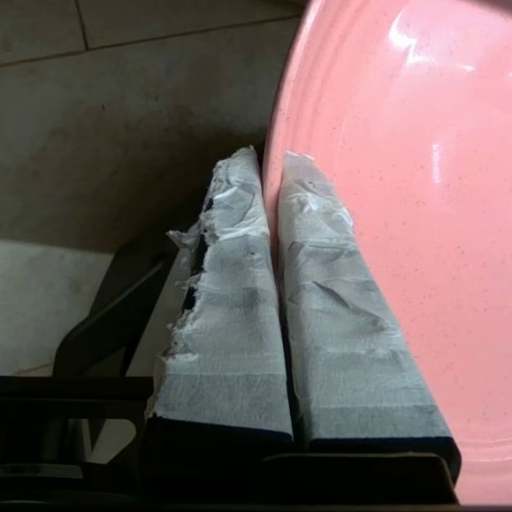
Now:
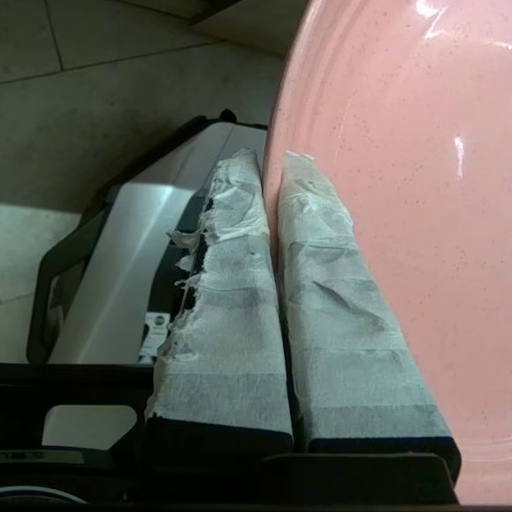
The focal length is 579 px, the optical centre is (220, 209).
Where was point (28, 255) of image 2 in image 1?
[34, 312]
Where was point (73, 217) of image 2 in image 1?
[100, 259]
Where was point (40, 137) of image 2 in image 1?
[53, 144]
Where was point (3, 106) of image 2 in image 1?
[0, 99]
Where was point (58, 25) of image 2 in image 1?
out of view
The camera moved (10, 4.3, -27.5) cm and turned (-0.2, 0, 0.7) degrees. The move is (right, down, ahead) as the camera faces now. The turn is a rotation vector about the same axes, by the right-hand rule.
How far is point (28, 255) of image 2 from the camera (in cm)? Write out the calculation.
Same point in image 1: (34, 312)
Lens distortion: small
Without the rotation = (34, 312) rotated by (0.2, 0, -0.7) degrees = (35, 312)
Shift in y = 312 − 255 = 57 px
Pixels from centre = 312 − 209 = 103 px
Depth = (focal length × move down − pixels from centre × move ahead) / shift = (579 × 4.3 − 103 × (-27.5)) / 57 = (2489.7 − (-2832.5)) / 57 = 5322.2 / 57 = 93.4 cm
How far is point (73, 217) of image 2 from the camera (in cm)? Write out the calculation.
Same point in image 1: (100, 259)
Lens distortion: small
Without the rotation = (100, 259) rotated by (0.2, 0, -0.7) degrees = (101, 258)
Shift in y = 258 − 217 = 41 px
Pixels from centre = 258 − 209 = 49 px
Depth = (focal length × move down − pixels from centre × move ahead) / shift = (579 × 4.3 − 49 × (-27.5)) / 41 = (2489.7 − (-1347.5)) / 41 = 3837.2 / 41 = 93.6 cm
